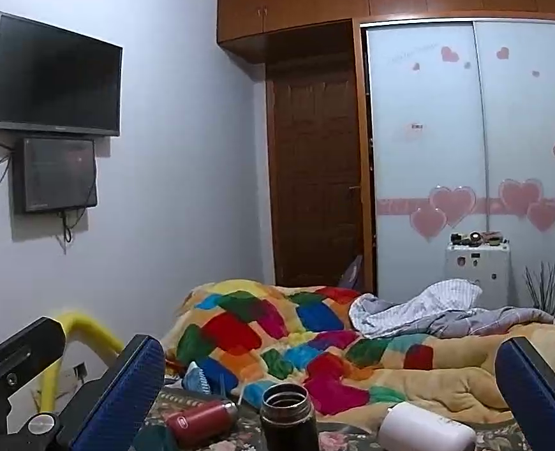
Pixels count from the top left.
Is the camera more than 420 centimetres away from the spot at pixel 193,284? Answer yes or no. No
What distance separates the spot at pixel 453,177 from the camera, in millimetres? ~2198 millimetres
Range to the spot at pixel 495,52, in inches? ~78.2 inches
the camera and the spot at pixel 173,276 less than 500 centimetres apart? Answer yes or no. Yes
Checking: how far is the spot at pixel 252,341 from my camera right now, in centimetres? ~110.2 centimetres
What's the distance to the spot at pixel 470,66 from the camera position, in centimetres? ~206.7 centimetres
